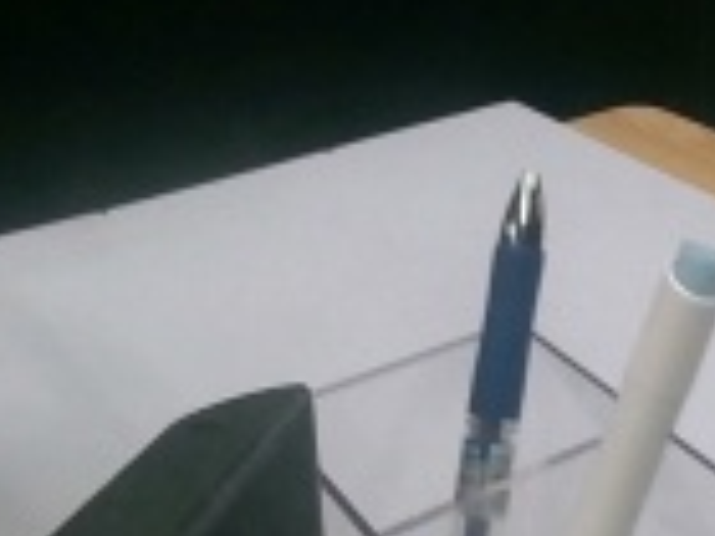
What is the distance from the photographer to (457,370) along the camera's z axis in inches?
9.68

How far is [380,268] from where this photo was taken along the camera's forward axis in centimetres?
51.9

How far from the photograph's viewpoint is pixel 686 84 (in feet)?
4.286

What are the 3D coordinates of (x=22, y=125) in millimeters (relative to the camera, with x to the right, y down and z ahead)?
(-195, -84, 740)

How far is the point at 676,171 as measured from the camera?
630 mm

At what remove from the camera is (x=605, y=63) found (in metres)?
1.154

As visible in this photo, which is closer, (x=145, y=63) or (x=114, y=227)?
(x=114, y=227)

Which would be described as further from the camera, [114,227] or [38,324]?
[114,227]

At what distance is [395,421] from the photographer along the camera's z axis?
0.798 ft

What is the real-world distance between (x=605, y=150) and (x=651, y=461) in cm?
43.9

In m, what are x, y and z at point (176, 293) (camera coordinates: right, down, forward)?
(-0.076, 0.012, 0.516)

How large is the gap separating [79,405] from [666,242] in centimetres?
26.2

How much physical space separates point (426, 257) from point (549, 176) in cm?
11.0

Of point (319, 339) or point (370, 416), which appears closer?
point (370, 416)

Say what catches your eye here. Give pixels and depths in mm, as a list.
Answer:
- white pen [620,446]: 204 mm
- blue pen [492,370]: 241 mm

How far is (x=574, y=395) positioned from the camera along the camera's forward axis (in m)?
0.232

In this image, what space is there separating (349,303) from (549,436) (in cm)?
25.6

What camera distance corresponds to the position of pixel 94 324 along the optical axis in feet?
1.632
